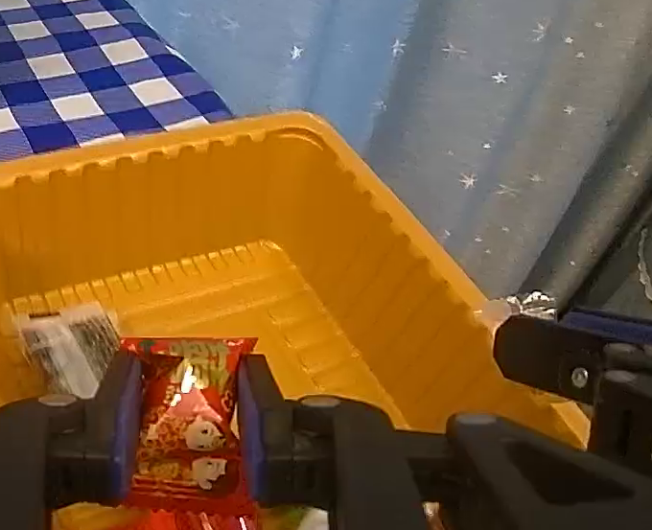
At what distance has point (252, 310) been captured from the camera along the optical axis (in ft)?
1.16

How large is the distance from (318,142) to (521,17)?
0.64 meters

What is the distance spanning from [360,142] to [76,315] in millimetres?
817

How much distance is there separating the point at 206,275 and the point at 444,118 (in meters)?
0.72

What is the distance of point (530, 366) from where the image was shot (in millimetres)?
197

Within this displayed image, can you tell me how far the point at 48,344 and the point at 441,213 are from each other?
90.0cm

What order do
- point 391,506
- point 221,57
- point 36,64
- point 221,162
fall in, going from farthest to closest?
point 221,57
point 36,64
point 221,162
point 391,506

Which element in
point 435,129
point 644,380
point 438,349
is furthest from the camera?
point 435,129

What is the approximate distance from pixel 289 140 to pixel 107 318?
0.13 meters

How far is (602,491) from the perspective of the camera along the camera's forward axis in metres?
0.08

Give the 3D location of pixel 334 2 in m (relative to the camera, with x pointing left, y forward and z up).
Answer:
(-0.017, 0.843, 0.321)

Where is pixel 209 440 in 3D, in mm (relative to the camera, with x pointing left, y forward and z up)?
(22, 137, -35)

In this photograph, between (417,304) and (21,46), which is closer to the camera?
(417,304)

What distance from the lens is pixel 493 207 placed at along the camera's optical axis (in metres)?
1.12

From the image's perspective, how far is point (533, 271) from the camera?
4.410 ft

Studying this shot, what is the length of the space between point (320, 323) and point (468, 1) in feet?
2.15

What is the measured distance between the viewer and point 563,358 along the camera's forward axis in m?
0.19

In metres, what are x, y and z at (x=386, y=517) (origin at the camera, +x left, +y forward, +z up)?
(-0.007, 0.075, -0.028)

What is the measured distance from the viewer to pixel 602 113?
1.00 m

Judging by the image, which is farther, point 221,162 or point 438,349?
point 221,162

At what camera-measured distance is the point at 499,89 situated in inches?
37.78

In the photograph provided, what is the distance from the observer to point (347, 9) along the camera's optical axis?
0.86 meters
